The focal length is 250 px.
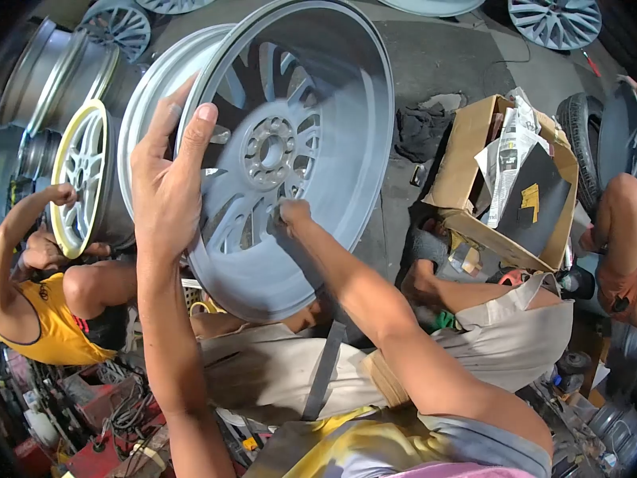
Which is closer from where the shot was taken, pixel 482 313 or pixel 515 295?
pixel 515 295

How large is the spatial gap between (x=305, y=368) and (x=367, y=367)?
3.96 inches

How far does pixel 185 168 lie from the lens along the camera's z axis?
138 mm

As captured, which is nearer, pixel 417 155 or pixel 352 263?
pixel 352 263

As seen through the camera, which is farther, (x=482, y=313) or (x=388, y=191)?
(x=388, y=191)

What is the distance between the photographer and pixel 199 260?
0.688ft

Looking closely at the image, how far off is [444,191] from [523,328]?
0.379m

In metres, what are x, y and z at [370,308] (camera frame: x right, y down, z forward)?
(0.078, 0.104, 0.349)

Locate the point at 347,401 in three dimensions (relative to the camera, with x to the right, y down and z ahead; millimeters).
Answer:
(44, 253, 319)

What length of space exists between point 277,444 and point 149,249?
0.318 meters

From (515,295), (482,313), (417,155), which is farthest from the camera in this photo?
(417,155)

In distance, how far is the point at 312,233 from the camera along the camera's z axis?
427mm

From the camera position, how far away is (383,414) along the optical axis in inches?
11.95

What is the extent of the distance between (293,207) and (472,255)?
54.6cm

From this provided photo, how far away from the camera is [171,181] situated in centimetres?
13.6

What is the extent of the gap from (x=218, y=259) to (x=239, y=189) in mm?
142

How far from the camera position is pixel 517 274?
0.556m

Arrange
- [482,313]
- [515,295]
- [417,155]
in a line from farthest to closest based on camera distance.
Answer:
1. [417,155]
2. [482,313]
3. [515,295]

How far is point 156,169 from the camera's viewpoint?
5.51 inches

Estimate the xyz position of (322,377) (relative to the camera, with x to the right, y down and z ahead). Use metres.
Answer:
(0.004, 0.210, 0.328)

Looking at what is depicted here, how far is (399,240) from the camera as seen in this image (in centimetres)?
68.3

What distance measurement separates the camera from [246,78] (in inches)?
13.82

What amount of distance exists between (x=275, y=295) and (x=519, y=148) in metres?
0.641
